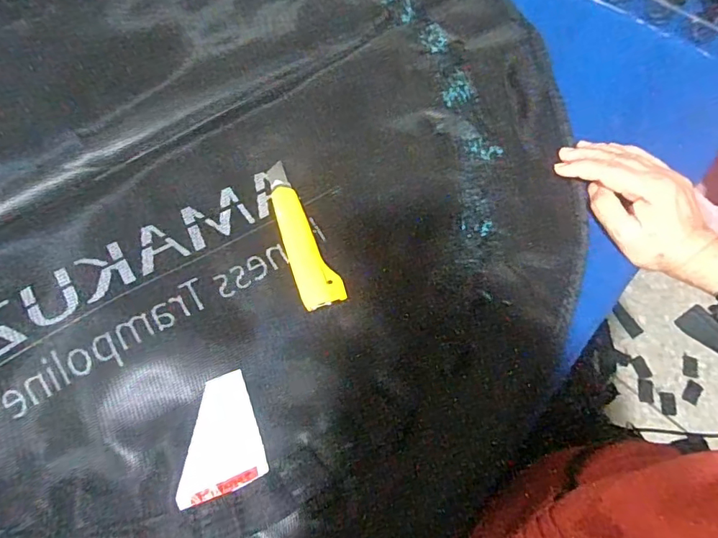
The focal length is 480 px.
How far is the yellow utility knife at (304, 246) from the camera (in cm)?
48.6
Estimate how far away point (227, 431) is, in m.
0.406
